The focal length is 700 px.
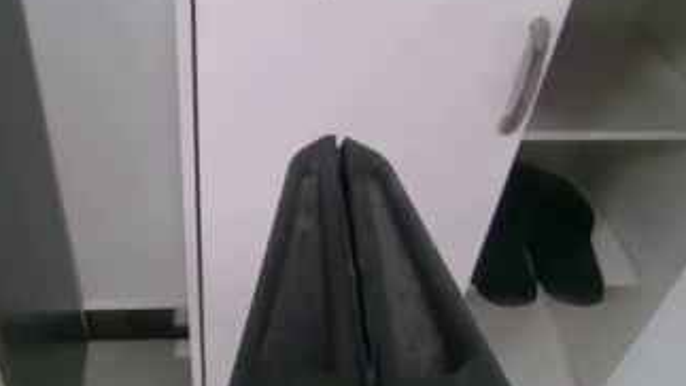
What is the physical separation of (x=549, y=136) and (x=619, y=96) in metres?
0.10

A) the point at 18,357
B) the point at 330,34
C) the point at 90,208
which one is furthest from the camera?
the point at 90,208

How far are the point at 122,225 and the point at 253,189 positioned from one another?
403 millimetres

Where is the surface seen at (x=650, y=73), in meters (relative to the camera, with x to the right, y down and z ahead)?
(0.291, -0.115, 0.686)

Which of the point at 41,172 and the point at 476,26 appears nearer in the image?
the point at 476,26

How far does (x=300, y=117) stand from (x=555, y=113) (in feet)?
0.84

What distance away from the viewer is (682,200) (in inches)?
27.63

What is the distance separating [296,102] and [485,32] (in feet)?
0.43

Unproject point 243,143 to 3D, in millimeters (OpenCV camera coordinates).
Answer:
(-71, -35, 483)

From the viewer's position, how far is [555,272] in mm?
735

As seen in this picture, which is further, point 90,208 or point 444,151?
point 90,208

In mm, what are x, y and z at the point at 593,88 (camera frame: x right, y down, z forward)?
(226, -96, 655)

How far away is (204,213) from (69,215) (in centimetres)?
38.9

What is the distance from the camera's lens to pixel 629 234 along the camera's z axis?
0.78m

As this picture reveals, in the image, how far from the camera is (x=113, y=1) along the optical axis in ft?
2.16

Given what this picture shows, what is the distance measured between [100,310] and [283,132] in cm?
59.1

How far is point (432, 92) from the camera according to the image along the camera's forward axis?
48.3 centimetres

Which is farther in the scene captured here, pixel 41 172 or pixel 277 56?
pixel 41 172

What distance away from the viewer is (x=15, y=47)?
0.62 meters

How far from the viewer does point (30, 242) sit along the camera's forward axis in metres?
0.68

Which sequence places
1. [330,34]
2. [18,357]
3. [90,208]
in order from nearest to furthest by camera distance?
[330,34] < [18,357] < [90,208]

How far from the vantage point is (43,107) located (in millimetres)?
724

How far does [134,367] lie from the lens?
95.8 cm
